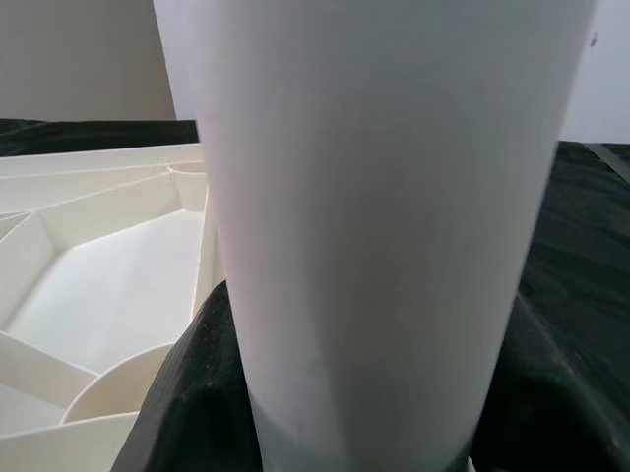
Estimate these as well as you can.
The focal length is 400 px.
**How far is the surface at (397,38) from me, looking through this camera (millimeters)?**
41 millimetres

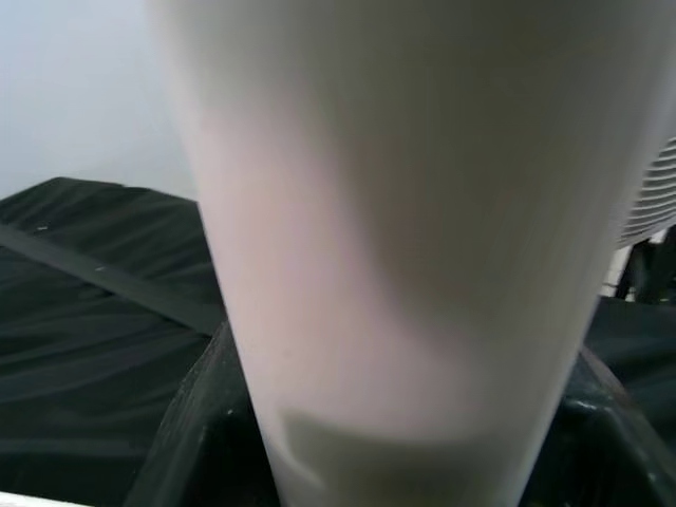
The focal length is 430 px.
**How far is the surface at (258,134) from me, looking through this camera (millimeters)?**
45 millimetres

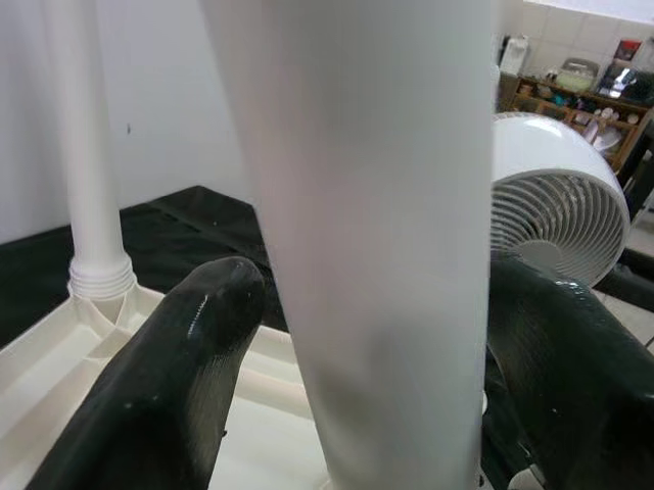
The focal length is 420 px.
**How far is the surface at (17,451) from me, looking through this camera (millimeters)?**
259 millimetres

